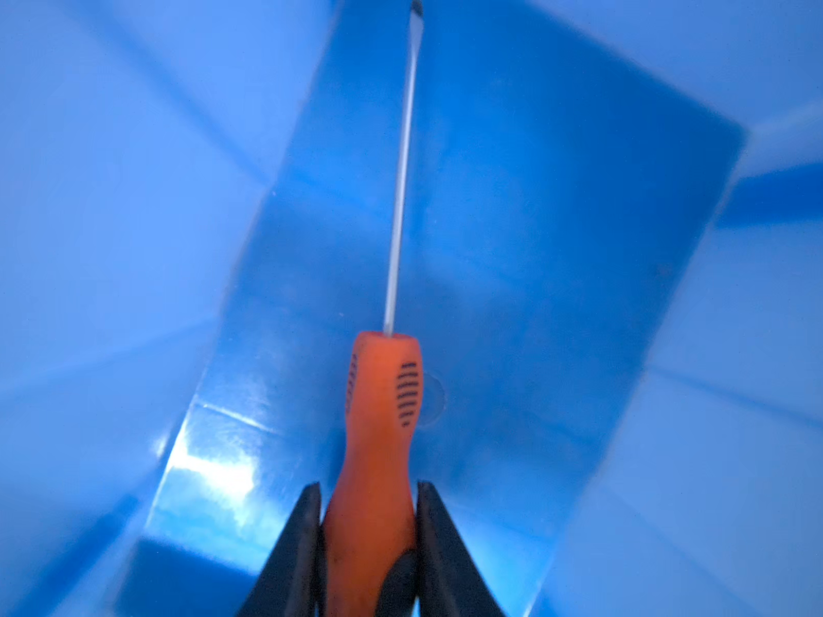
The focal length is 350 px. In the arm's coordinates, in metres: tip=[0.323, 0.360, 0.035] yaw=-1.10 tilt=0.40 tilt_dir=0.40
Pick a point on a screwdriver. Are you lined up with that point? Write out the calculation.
Screwdriver: at (368, 525)
Where the gripper would land: (365, 503)
Error right in the image ≈ 0.001 m
Error up in the image ≈ 0.010 m (measured in the arm's xy plane; from this camera angle, the point appears below the landing spot)
Image right, in the arm's axes = (cos(yaw), sin(yaw)) = (cos(-1.10), sin(-1.10)) = (0.454, -0.891)
Image up, in the arm's axes = (-sin(yaw), cos(yaw)) = (0.891, 0.454)
Move = error right × image right + error up × image up = 0.001 × (0.454, -0.891) + 0.010 × (0.891, 0.454) = (0.009, 0.004) m
New position = tip + move = (0.323, 0.360) + (0.009, 0.004) = (0.332, 0.364) m
Length of the move = √(0.009² + 0.004²) = 0.010 m
Lined up (within 0.02 m)? 0.010 < 0.02, so yes
